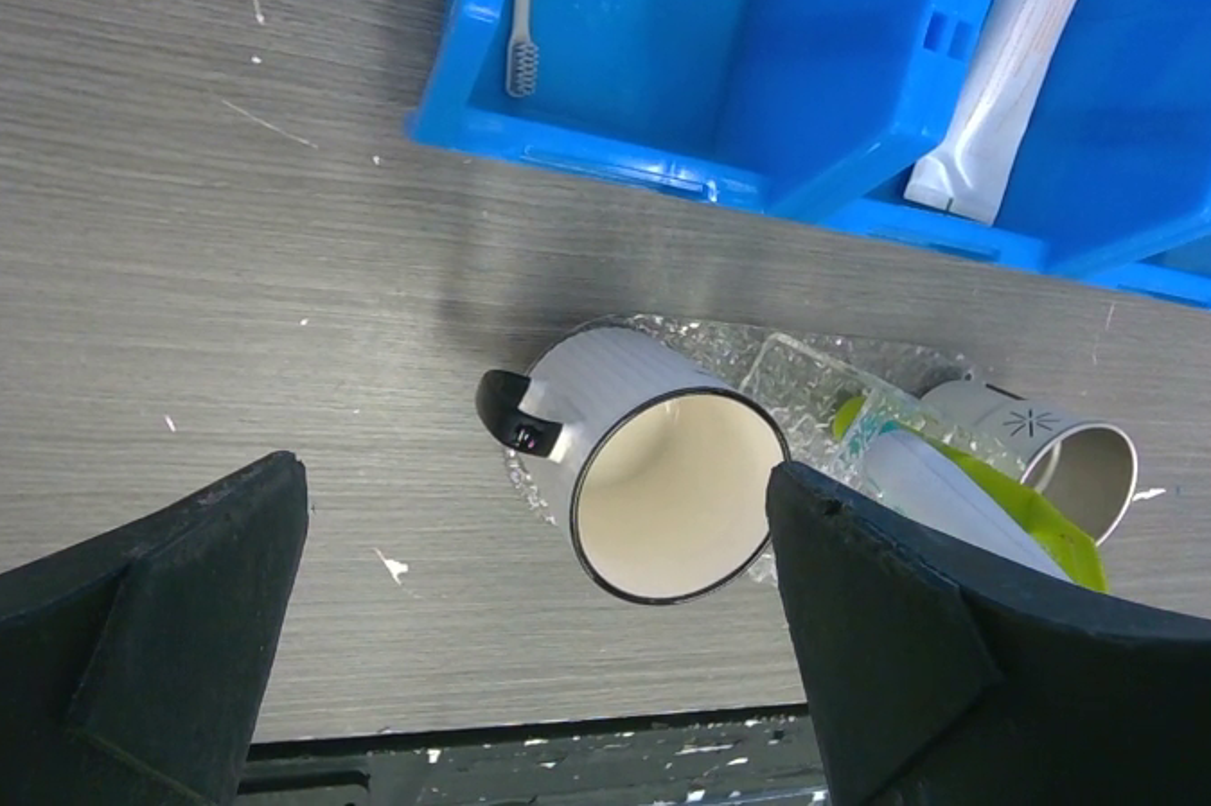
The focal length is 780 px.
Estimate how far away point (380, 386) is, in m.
0.342
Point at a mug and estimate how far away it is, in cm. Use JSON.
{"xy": [651, 447], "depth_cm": 37.9}
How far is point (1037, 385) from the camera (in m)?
0.455
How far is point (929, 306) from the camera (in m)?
0.413
